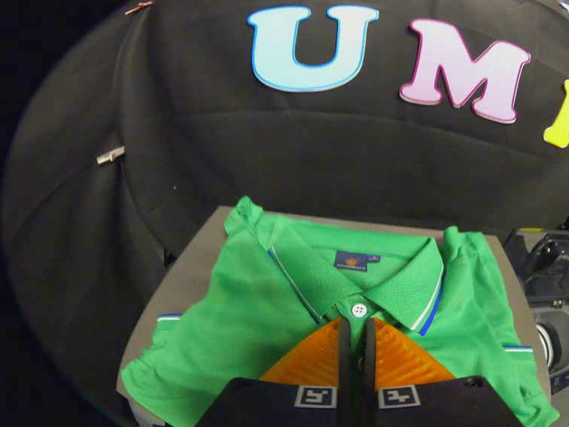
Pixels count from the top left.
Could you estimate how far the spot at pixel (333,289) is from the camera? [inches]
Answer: Roughly 6.6 in.
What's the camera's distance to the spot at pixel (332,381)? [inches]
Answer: Roughly 2.8 in.
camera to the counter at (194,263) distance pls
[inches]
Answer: Roughly 10.1 in.
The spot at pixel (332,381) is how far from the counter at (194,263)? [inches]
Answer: Roughly 8.7 in.
